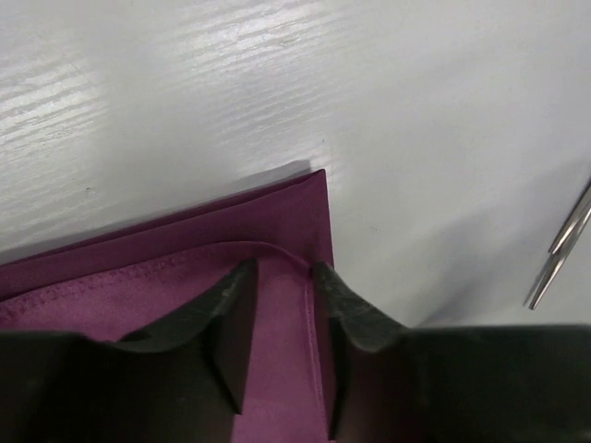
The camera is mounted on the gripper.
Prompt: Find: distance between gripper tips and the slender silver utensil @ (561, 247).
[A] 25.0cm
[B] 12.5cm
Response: [A]

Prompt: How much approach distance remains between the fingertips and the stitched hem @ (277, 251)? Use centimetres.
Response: 2.0cm.

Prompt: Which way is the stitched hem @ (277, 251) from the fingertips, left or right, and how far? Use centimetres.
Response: Left by 0.4cm.

